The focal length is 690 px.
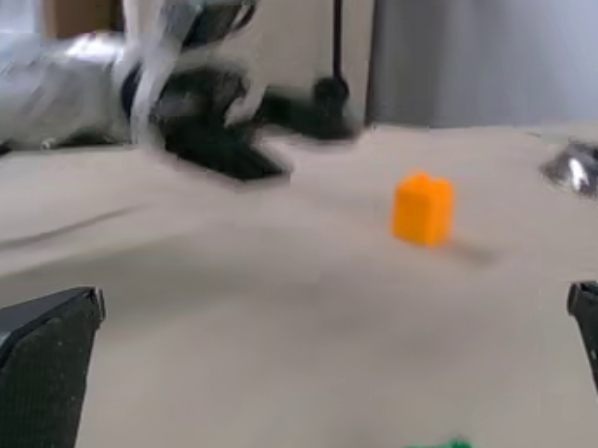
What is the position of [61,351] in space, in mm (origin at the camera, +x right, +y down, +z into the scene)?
(-30, 16, 85)

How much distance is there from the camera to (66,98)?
15.53 inches

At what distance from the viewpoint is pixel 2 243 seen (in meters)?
0.458

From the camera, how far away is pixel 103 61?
1.307 ft

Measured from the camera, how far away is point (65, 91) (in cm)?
39.3

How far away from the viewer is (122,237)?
0.470 meters

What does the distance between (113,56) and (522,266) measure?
0.938ft

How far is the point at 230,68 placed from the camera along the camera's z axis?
15.85 inches

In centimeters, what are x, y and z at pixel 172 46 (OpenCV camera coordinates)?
(-6.8, -9.6, 37.6)

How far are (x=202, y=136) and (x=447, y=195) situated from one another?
0.182 m

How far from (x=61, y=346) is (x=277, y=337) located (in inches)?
10.69

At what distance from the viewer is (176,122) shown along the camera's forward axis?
0.390m

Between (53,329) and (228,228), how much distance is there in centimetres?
40.5

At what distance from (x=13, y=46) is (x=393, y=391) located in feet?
0.938

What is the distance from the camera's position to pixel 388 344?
0.348 metres

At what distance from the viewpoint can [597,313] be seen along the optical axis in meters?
0.095

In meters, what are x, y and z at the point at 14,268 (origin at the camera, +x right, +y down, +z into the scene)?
(-0.176, 0.027, 0.426)
